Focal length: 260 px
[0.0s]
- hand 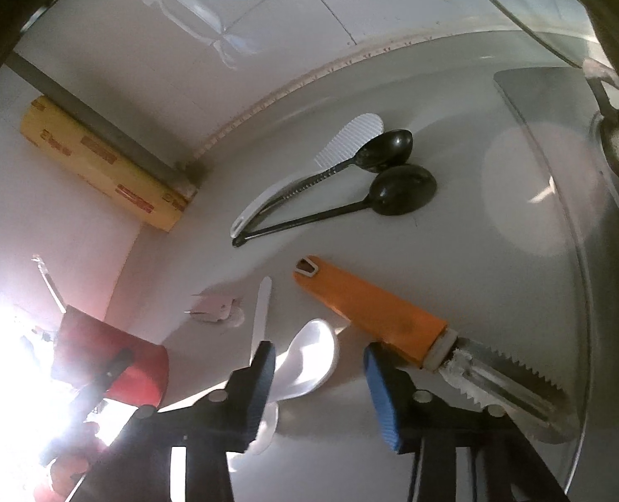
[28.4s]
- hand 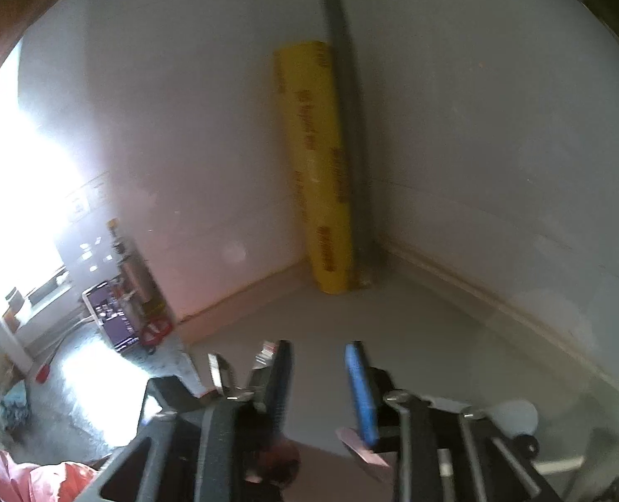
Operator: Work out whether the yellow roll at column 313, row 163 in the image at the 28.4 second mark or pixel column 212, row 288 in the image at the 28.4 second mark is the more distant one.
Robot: Pixel column 212, row 288 in the image at the 28.4 second mark.
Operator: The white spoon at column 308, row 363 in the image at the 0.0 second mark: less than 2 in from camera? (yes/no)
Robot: No.
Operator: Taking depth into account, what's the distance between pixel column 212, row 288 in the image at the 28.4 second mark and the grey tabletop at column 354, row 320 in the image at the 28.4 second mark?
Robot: Roughly 10.6 in.
